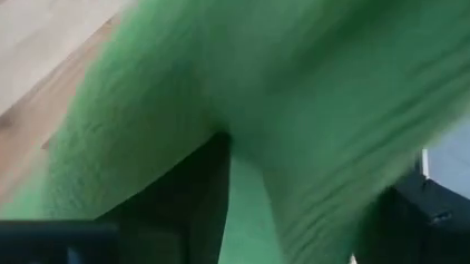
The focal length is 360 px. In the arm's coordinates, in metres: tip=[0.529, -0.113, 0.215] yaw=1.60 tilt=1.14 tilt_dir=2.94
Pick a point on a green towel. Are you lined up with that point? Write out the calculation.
Green towel: pixel (354, 0)
Where the gripper would land if lowered straight down: (281, 145)
Error right in the image ≈ -0.011 m, ignoring height (the point only appears right of the landing spot because of the viewpoint)
Error up in the image ≈ 0.003 m
Image right, in the arm's axes = (cos(yaw), sin(yaw)) = (cos(1.60), sin(1.60)) = (-0.029, 1.000)
Image up, in the arm's axes = (-sin(yaw), cos(yaw)) = (-1.000, -0.029)
Move = error right × image right + error up × image up = -0.011 × (-0.029, 1.000) + 0.003 × (-1.000, -0.029) = (-0.003, -0.011) m
New position = tip + move = (0.529, -0.113) + (-0.003, -0.011) = (0.526, -0.124) m
Length of the move = √((-0.003)² + (-0.011)²) = 0.011 m
Lined up (within 0.02 m)? 0.011 < 0.02, so yes
